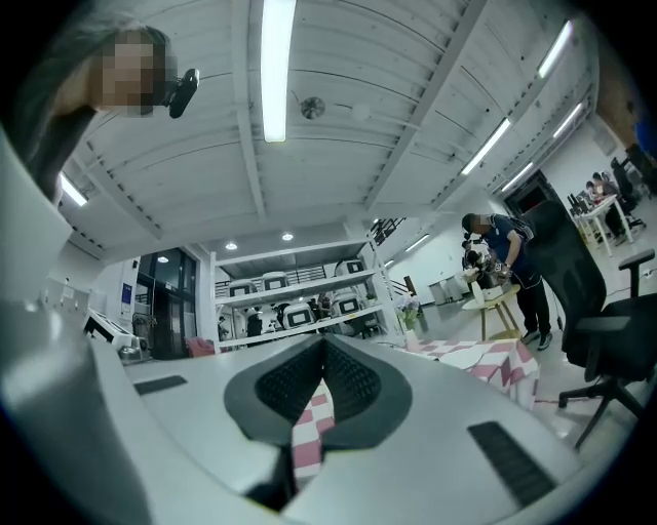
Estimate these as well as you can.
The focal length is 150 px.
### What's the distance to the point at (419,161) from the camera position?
Depth: 215.2 centimeters.

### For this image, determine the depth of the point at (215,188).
It's roughly 171.8 centimeters from the lens.

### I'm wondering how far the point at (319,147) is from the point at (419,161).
Looks like 174.3 centimeters.

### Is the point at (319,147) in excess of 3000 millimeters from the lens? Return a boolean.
false

